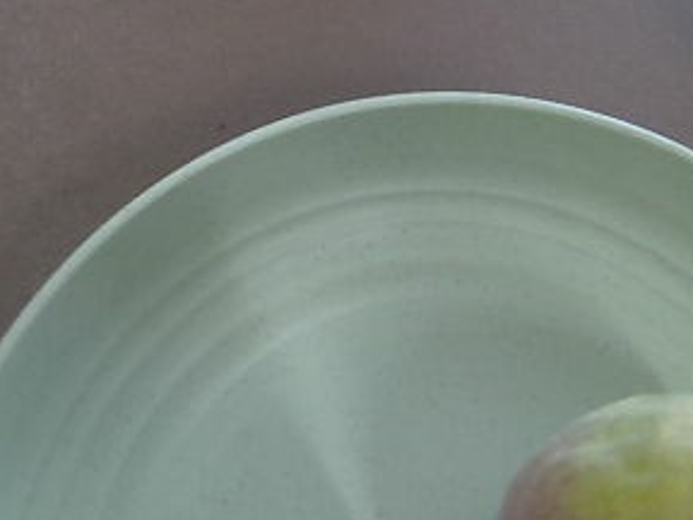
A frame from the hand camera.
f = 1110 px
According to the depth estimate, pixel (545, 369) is 26 cm from the camera.
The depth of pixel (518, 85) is 28 cm.
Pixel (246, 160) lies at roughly 23 cm from the camera.
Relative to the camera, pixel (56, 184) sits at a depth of 25 cm.
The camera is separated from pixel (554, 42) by 29 cm.
